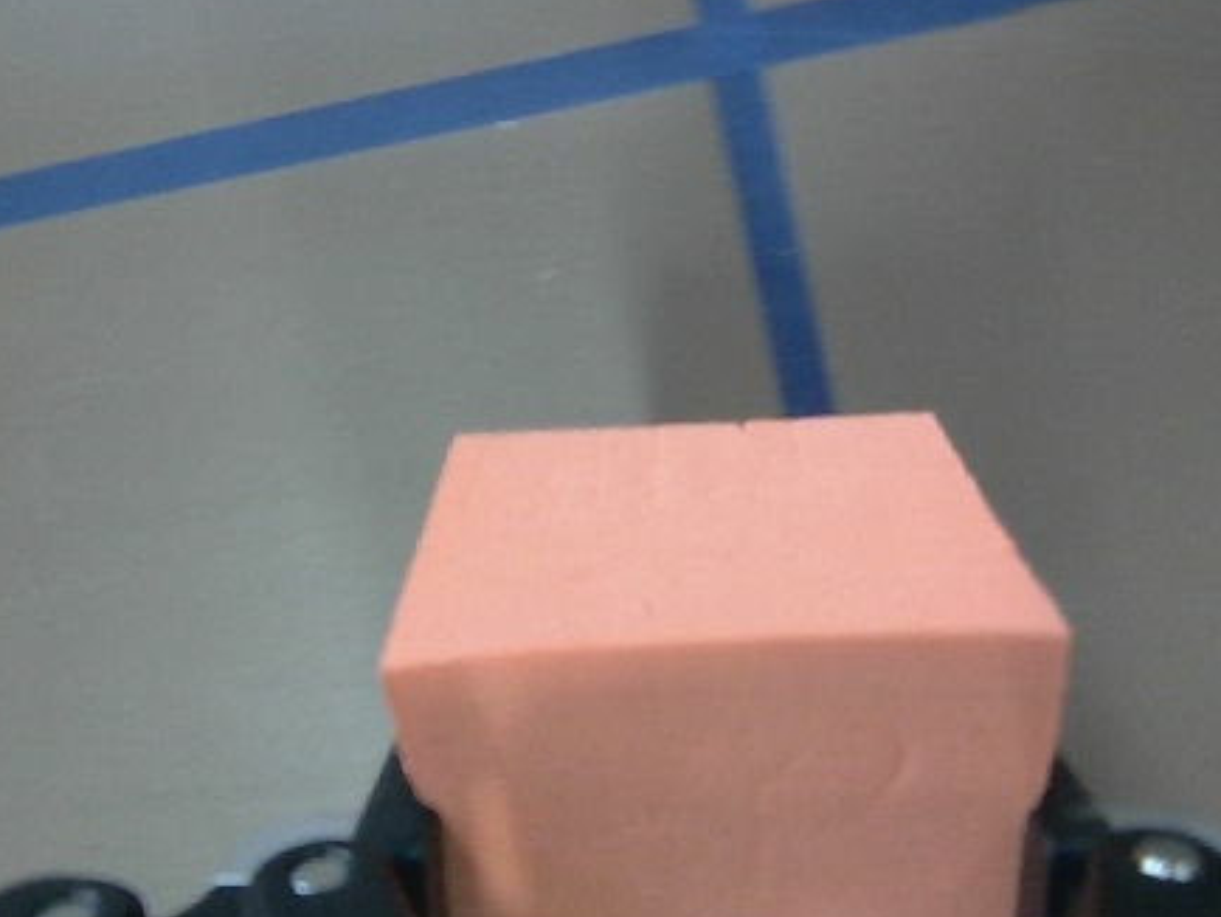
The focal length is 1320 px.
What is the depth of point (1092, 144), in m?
0.24
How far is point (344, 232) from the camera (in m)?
0.26
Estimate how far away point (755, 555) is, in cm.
13.5
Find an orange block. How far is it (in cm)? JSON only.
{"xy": [724, 682], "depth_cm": 12.0}
